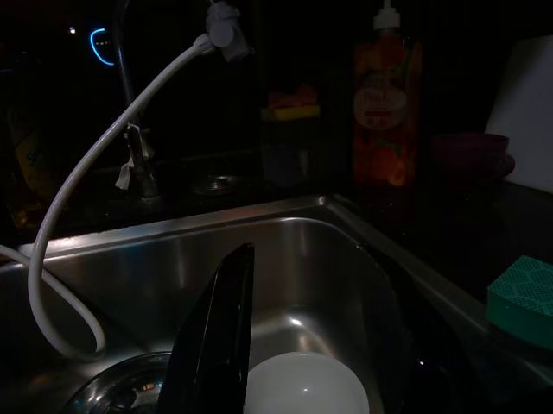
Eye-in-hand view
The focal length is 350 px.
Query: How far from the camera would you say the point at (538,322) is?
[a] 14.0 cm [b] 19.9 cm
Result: b
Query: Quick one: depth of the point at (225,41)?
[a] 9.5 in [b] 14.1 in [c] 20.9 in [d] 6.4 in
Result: b
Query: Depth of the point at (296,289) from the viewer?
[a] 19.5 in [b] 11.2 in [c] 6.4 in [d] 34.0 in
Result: a
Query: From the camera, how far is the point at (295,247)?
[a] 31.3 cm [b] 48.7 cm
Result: b
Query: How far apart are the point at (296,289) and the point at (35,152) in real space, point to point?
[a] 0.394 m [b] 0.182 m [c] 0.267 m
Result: a
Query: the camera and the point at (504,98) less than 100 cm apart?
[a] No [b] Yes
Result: b
